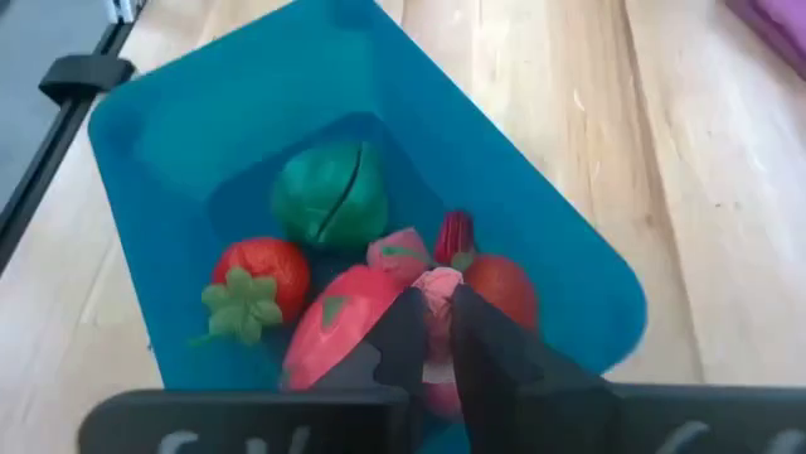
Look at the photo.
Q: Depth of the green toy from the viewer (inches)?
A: That's 6.4 inches.
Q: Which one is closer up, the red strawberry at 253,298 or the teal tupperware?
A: It's the red strawberry.
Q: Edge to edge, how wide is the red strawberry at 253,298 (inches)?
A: It's about 1.4 inches across.
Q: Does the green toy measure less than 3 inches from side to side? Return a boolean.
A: True
